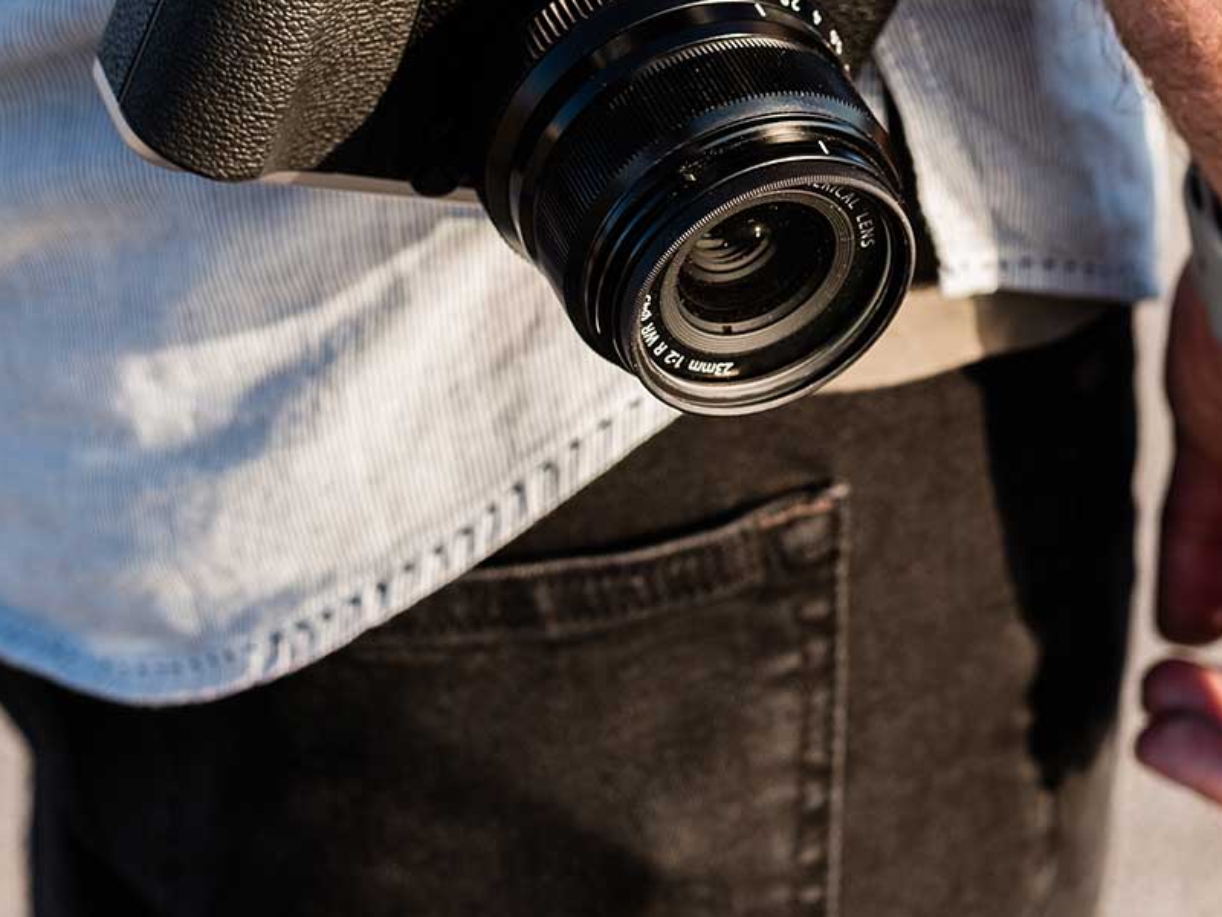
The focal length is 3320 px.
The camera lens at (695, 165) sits 47.9 cm from the camera.
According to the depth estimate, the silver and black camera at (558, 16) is 50.4 cm from the camera.
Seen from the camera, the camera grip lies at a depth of 48.2 cm.
